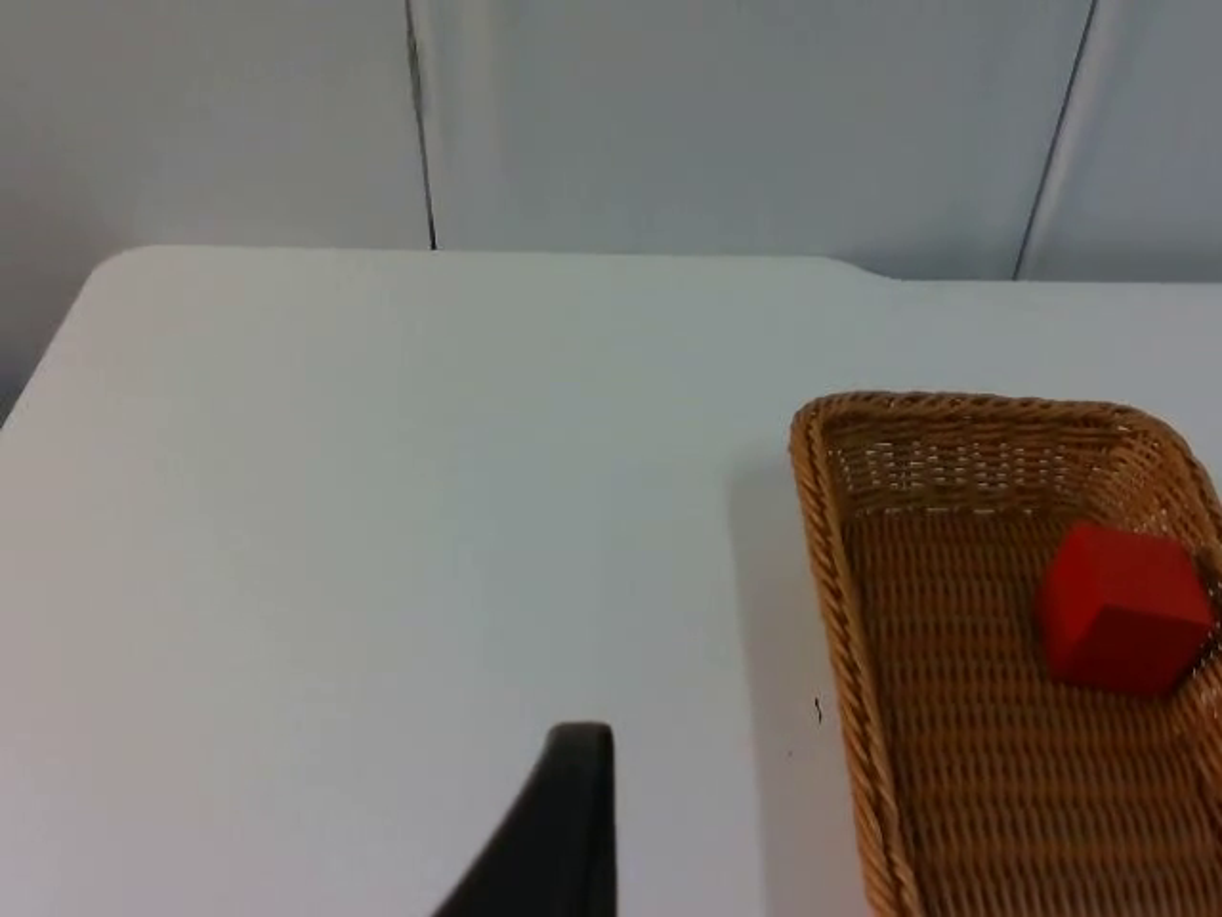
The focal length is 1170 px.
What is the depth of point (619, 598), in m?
0.554
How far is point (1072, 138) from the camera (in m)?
0.742
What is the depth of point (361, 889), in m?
0.442
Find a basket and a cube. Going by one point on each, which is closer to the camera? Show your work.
Basket: at (955, 405), depth ≈ 56.7 cm
Cube: at (1125, 604), depth ≈ 47.2 cm
Depths: 47.2 < 56.7
Closer to the camera: cube
